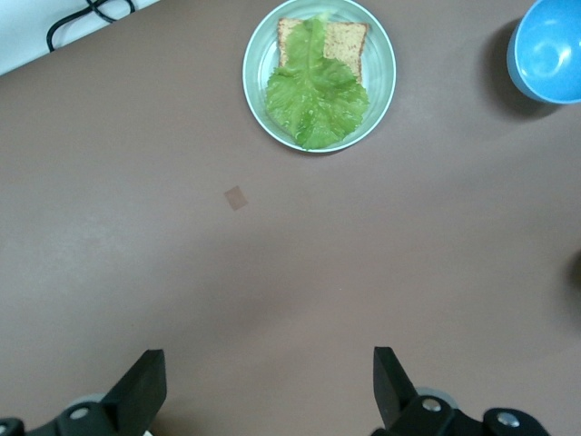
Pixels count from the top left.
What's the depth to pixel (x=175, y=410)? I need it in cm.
around 54.5 cm
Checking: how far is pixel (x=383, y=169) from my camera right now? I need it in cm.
around 49.0 cm
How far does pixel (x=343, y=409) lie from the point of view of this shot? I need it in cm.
around 54.1 cm
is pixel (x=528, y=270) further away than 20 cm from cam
yes
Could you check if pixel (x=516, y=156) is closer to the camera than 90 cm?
yes
